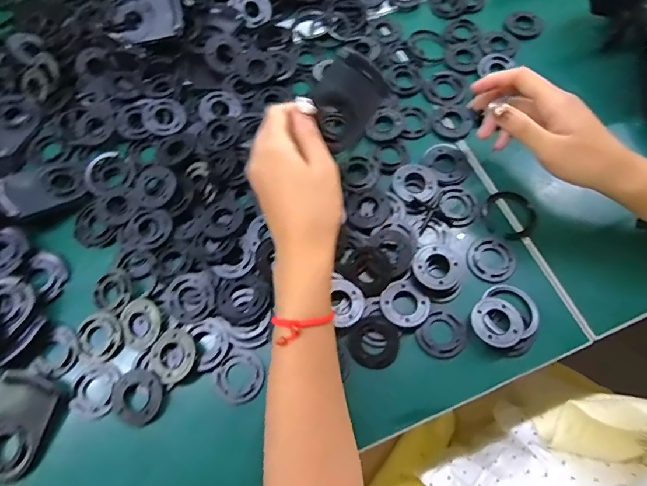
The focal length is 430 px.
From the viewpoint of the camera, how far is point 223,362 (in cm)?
38.1

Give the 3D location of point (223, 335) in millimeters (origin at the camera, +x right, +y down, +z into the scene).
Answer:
(-90, 82, 387)

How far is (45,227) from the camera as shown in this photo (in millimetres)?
448

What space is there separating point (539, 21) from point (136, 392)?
1.978 ft

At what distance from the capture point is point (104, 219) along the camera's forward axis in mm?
431

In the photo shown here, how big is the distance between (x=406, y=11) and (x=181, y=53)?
291 millimetres

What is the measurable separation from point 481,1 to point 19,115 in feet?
1.908

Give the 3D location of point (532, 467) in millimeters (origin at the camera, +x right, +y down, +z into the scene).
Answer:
(197, 210, 404)

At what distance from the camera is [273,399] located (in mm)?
314

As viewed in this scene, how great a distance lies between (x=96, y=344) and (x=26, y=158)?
250mm

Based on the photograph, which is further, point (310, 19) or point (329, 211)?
point (310, 19)

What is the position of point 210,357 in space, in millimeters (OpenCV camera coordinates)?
(-98, 100, 379)

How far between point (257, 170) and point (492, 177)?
0.858 ft

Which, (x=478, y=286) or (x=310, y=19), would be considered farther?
(x=310, y=19)

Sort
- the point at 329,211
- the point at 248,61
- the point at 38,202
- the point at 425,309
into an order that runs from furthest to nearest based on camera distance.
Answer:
the point at 248,61 > the point at 38,202 > the point at 425,309 > the point at 329,211

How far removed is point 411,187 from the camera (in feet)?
1.427

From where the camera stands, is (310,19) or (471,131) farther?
(310,19)

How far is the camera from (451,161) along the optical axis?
17.49 inches

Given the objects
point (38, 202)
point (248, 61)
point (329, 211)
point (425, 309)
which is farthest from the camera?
point (248, 61)

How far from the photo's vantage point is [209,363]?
37.7cm

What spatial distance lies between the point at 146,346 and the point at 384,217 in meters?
0.251

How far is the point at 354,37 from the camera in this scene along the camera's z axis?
0.513 meters

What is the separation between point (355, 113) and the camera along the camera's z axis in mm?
364
